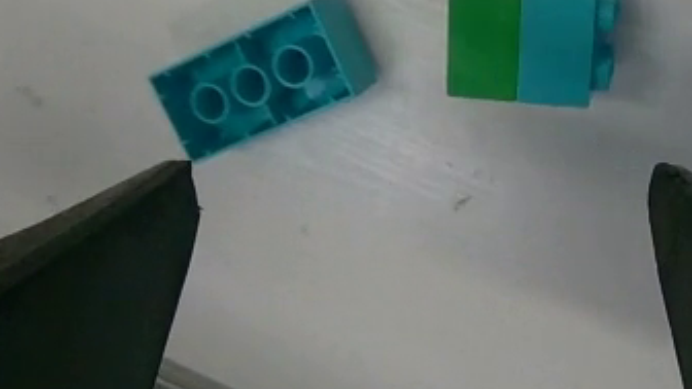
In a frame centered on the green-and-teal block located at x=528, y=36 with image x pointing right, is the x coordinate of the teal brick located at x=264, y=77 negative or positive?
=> negative
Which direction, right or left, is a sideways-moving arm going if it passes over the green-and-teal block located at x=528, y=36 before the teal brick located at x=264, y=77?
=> left
